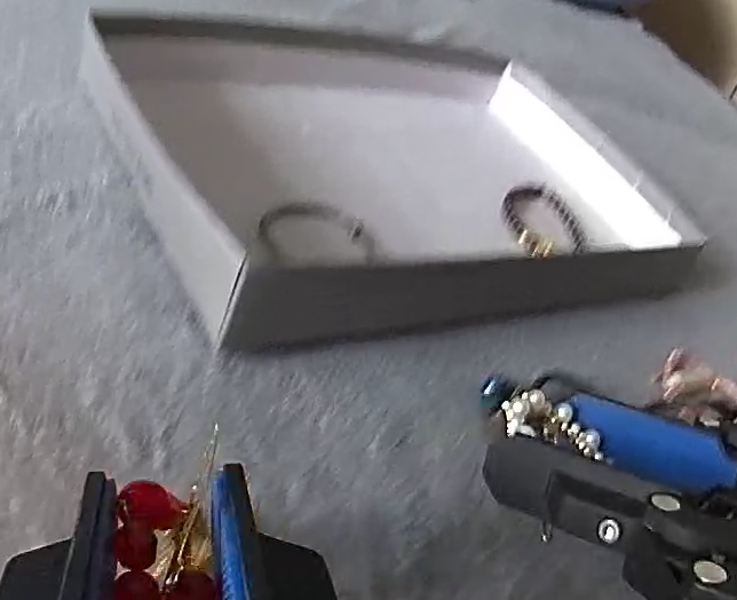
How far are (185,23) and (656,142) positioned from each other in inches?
18.55

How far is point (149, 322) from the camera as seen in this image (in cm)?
21.4

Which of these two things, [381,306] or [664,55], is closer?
[381,306]

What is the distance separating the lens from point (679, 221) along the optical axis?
0.381 meters

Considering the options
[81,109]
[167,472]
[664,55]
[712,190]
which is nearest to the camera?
[167,472]

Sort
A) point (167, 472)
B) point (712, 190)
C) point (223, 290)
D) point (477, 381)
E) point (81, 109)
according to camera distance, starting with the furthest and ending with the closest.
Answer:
1. point (712, 190)
2. point (81, 109)
3. point (477, 381)
4. point (223, 290)
5. point (167, 472)

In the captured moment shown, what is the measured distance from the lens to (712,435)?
0.612 ft

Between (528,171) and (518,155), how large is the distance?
0.062ft

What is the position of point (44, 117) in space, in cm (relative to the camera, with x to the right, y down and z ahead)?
(-13.8, -8.2, 27.7)

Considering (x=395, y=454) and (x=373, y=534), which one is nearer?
(x=373, y=534)

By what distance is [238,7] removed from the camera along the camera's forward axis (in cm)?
47.1

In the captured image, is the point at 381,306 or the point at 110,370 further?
the point at 381,306

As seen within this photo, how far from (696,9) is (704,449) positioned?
1840 mm

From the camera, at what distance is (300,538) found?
17.9 cm

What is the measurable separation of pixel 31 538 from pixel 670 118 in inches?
30.35

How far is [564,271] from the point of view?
0.287 metres

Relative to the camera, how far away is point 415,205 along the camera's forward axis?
33.2 cm

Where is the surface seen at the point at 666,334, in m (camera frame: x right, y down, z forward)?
(0.158, 0.016, 0.346)

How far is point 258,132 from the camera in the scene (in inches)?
13.03

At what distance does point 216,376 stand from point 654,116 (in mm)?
646

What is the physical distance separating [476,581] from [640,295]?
8.51 inches

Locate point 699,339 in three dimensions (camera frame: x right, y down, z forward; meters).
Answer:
(0.186, 0.019, 0.360)

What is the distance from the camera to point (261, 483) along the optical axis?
0.187 m
